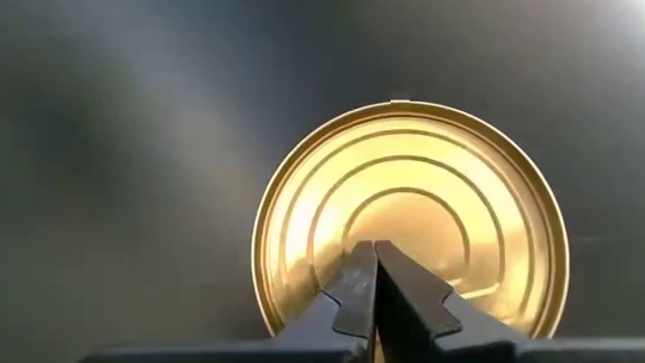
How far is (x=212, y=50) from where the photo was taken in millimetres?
133

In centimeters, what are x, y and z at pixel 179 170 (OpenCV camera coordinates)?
(-4.6, -0.4, 12.8)

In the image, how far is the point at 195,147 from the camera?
0.129m

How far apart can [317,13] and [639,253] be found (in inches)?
5.10

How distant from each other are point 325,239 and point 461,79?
7.0cm

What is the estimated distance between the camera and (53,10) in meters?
0.139

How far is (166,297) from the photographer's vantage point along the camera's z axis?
12.2 centimetres

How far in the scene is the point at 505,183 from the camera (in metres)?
0.107

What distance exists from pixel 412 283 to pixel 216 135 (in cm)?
8.2

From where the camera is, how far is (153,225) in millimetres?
126

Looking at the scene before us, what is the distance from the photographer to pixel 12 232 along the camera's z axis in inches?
5.05

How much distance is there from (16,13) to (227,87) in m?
0.080

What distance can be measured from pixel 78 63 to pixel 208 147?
5.4 centimetres

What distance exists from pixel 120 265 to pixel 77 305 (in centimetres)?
1.8

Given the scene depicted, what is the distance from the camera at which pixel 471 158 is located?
4.26 inches

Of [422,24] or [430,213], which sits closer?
[430,213]

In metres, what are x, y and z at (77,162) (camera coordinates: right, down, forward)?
(-0.080, -0.006, 0.131)

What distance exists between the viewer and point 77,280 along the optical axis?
0.125 m

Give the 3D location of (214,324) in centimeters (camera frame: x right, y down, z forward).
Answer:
(-3.3, 4.4, 12.0)

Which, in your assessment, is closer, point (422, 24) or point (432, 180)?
point (432, 180)

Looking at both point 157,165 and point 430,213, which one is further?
point 157,165
